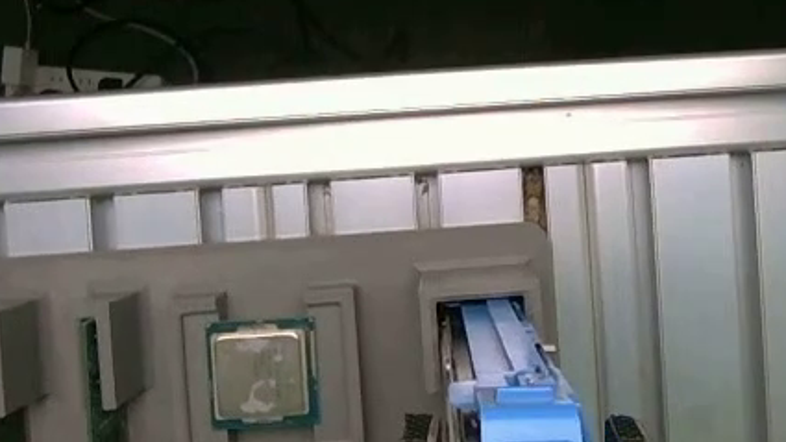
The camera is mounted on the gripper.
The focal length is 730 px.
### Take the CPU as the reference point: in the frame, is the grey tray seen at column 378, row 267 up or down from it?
up

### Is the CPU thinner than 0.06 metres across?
yep

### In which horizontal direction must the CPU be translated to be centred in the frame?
right

